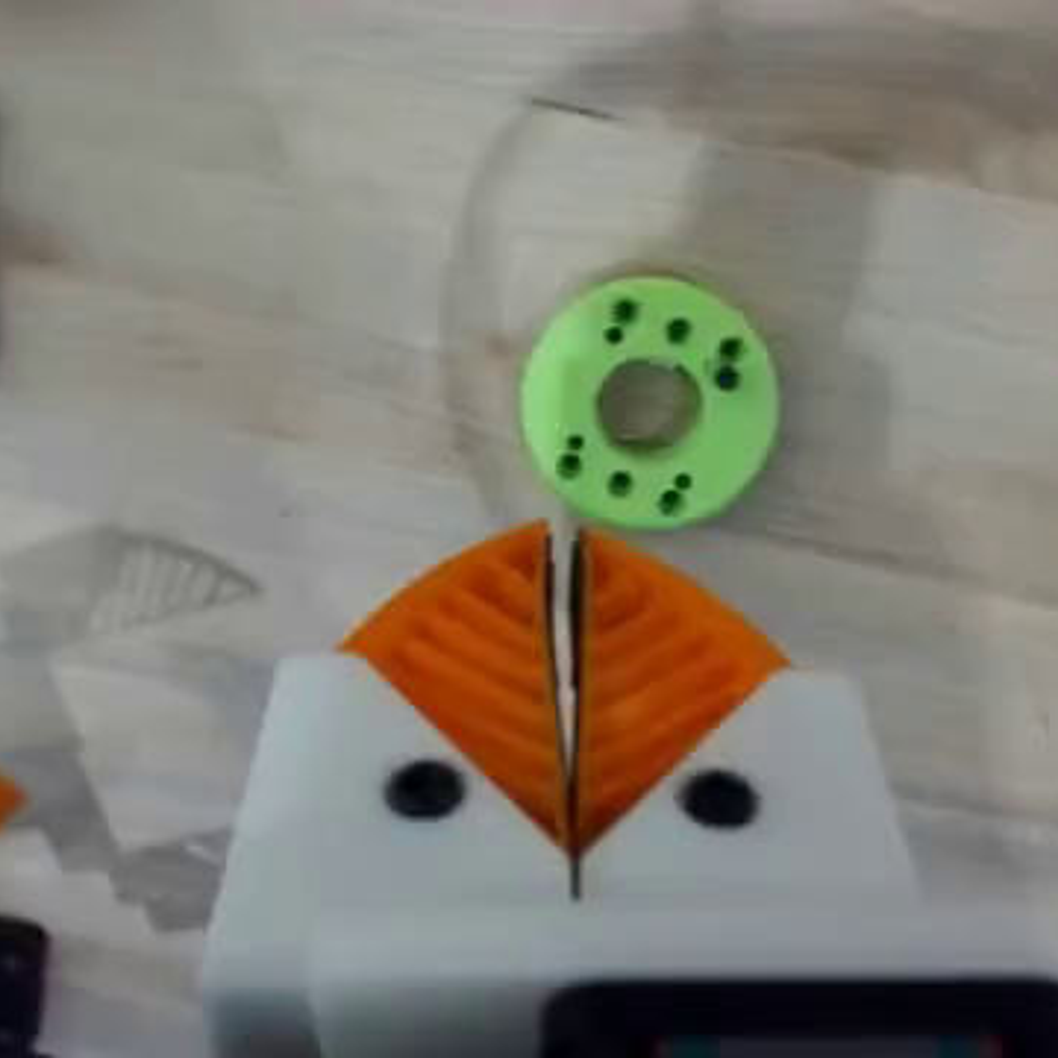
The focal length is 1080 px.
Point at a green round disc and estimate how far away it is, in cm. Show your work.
Location: (645, 483)
Opposite edges: (521, 402), (777, 402)
Apparent span = 777 - 521 = 256 px
Physical span ≈ 8.8 cm
Depth = focal length · physical span / apparent span = 1080 · 8.8 / 256 = 37.1 cm
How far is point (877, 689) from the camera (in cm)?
41.5
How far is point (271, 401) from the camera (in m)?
0.401
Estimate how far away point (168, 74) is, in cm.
37.2
